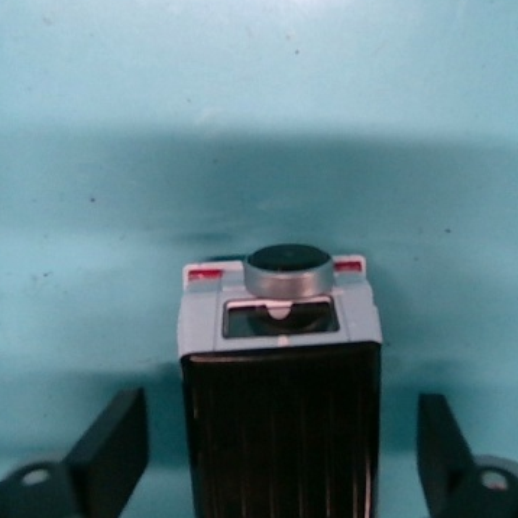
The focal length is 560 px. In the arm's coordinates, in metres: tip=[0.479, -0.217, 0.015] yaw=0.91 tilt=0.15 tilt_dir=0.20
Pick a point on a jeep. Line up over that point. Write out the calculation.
Jeep: pixel (277, 418)
Going straight down, the gripper lands at: (286, 415)
Error right in the image ≈ -0.004 m
Error up in the image ≈ 0.021 m
Image right, in the arm's axes = (cos(yaw), sin(yaw)) = (cos(0.91), sin(0.91)) = (0.614, 0.790)
Image up, in the arm's axes = (-sin(yaw), cos(yaw)) = (-0.790, 0.614)
Move = error right * image right + error up * image up = -0.004 * (0.614, 0.790) + 0.021 * (-0.790, 0.614) = (-0.019, 0.010) m
Goal = tip + move = (0.479, -0.217) + (-0.019, 0.010) = (0.460, -0.207) m
Length of the move = sqrt((-0.019)^2 + 0.010^2) = 0.021 m
Lined up before moving (within 0.02 m)? 0.021 >= 0.02, so no
